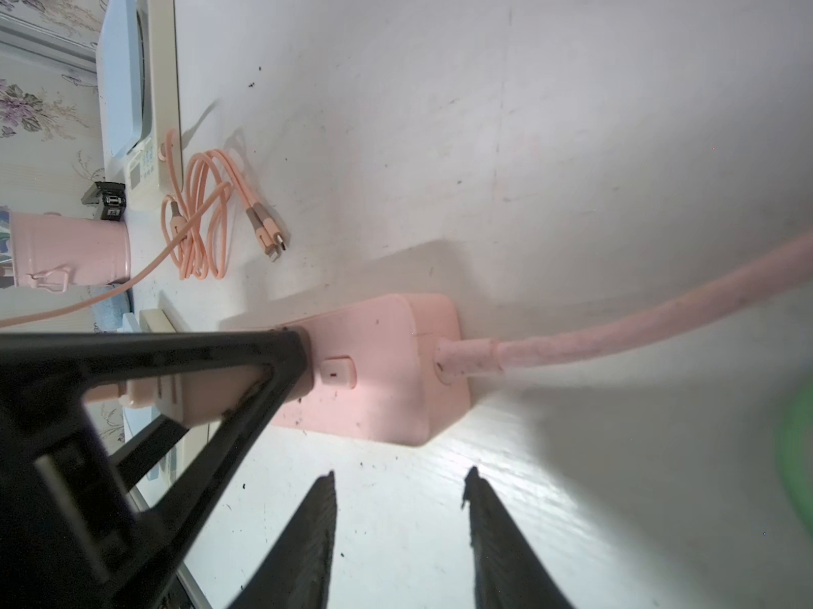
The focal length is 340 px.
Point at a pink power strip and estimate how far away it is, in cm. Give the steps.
Location: (380, 396)
Endpoints: (367, 439), (386, 295)
Size in pixels = sqrt((386 - 367)^2 + (439 - 295)^2) = 145 px
Actual size ≈ 4.6 cm
Distance = focal length * actual size / size in pixels = 340 * 4.6 / 145 = 10.8 cm
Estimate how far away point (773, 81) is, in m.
0.067
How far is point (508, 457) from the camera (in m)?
0.111
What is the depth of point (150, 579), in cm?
7.7
